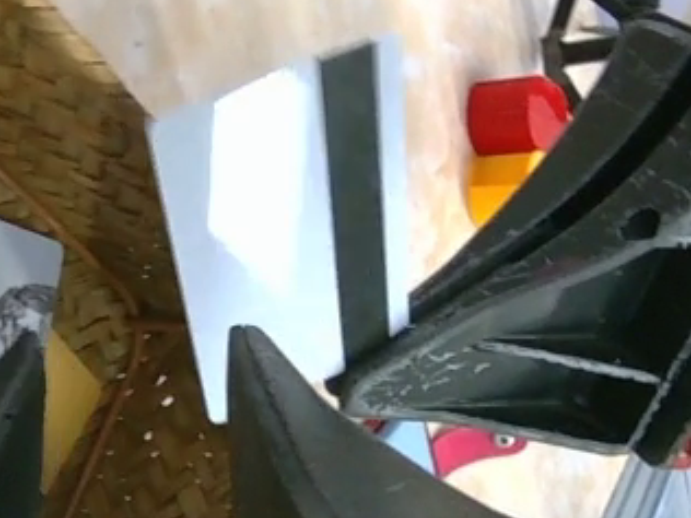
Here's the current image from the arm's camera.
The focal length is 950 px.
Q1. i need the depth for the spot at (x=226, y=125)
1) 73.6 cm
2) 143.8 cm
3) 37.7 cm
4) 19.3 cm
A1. 4)

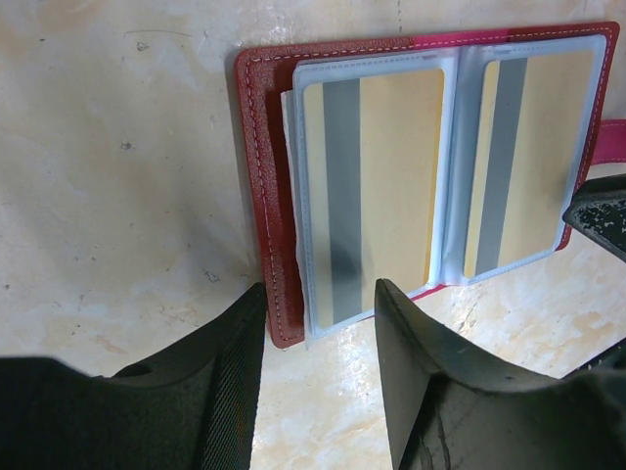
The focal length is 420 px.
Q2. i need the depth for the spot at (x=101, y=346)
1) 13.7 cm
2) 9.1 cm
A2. 1)

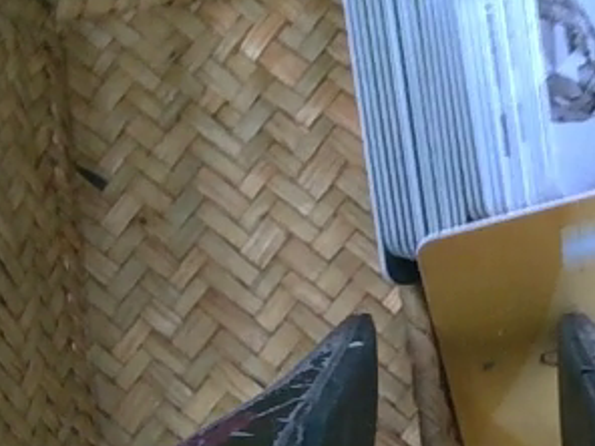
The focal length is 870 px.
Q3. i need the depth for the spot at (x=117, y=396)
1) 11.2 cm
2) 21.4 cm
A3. 2)

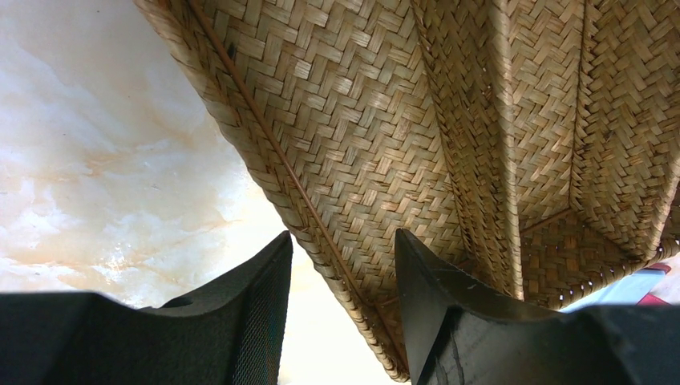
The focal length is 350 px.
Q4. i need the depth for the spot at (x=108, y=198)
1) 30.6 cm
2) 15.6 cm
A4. 2)

